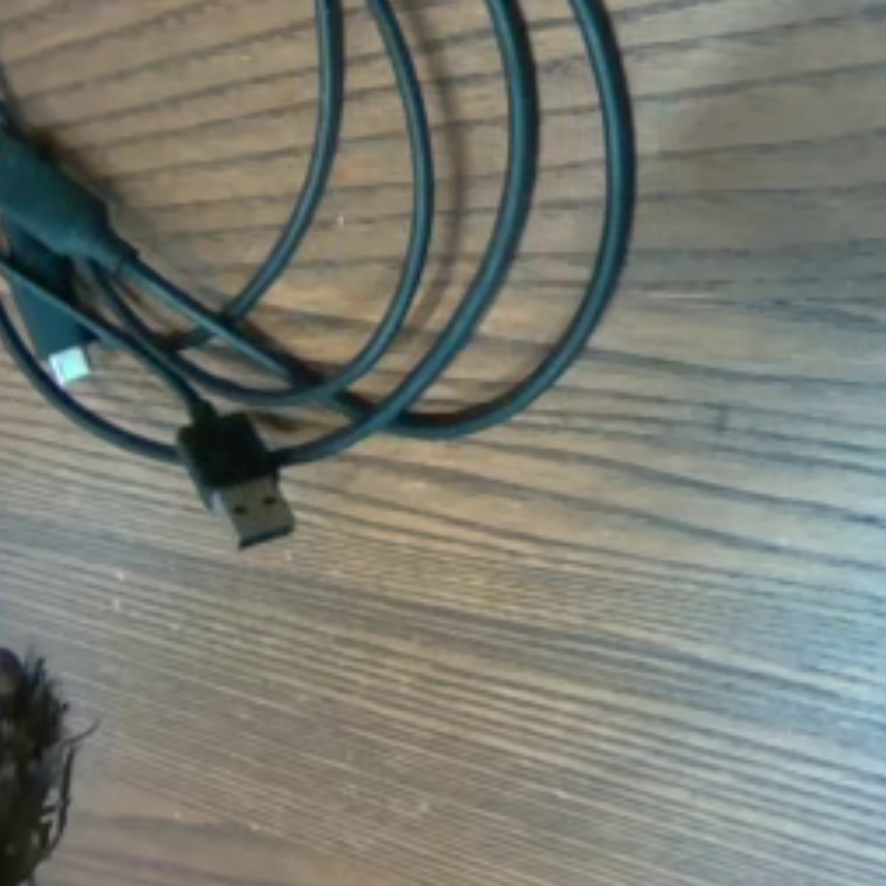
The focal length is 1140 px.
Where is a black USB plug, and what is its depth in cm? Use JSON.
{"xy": [222, 446], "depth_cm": 23.4}
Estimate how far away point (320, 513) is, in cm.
24.8
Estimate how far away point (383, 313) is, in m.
0.218
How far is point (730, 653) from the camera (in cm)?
20.9
